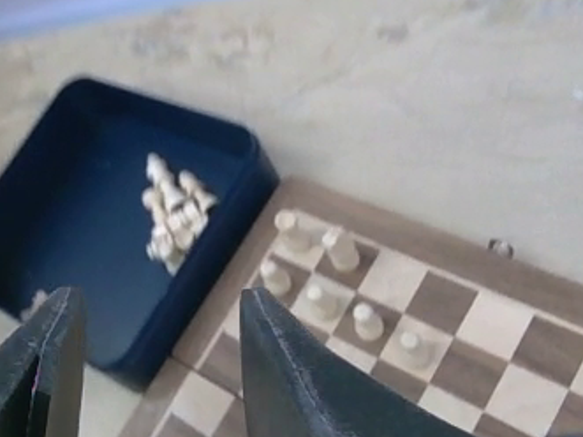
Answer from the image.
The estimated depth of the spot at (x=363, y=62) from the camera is 57.6 centimeters.
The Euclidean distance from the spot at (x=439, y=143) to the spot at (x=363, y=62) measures 9.3 centimeters.
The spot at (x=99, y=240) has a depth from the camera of 56.3 centimeters.
